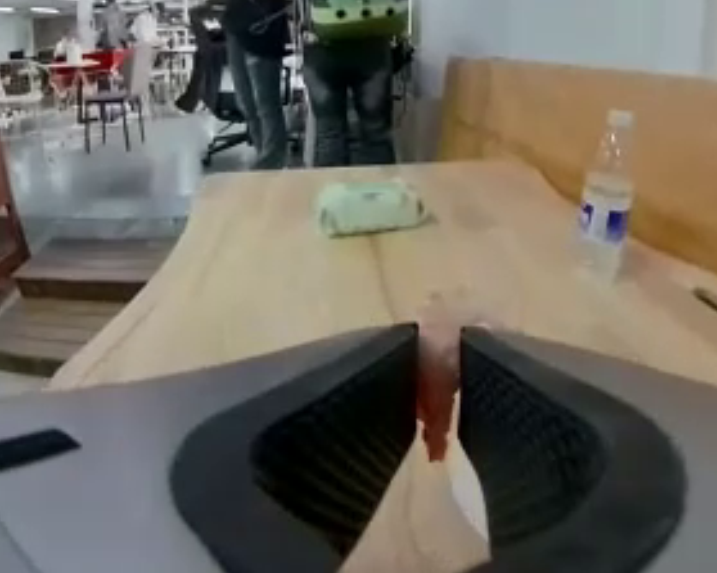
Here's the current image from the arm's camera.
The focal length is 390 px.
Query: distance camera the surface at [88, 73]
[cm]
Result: The camera is 357.6 centimetres from the surface at [88, 73].
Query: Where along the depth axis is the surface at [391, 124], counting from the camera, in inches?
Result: Maybe 58.4 inches.
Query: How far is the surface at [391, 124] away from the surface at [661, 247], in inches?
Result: ~46.8 inches
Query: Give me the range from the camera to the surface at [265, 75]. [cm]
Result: Somewhere near 178.0 centimetres.
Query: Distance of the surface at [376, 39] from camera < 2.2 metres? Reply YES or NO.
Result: YES
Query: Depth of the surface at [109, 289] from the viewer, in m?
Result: That's 1.645 metres.
